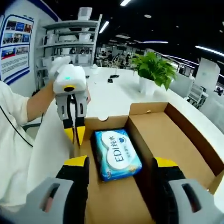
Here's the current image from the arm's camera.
> What distance is the pack @ (117, 154) from the camera at?
a. 29cm
b. 21cm
b.
> what is distance of the potted plant @ (153, 70) to the camera
a. 86cm
b. 58cm
b.
> Can you tell me whether point (183, 92) or point (149, 170) is closer to the camera?
a. point (183, 92)
b. point (149, 170)
b.
> How much distance lies between the pack @ (117, 154) and the potted plant @ (153, 70), point to point?
a. 123cm
b. 29cm
c. 253cm
d. 60cm
d.
> what is distance of point (81, 133) to the camera
a. 13cm
b. 23cm
c. 7cm
b.
> Guess how far point (158, 71) is from the lens.
a. 31cm
b. 58cm
b.
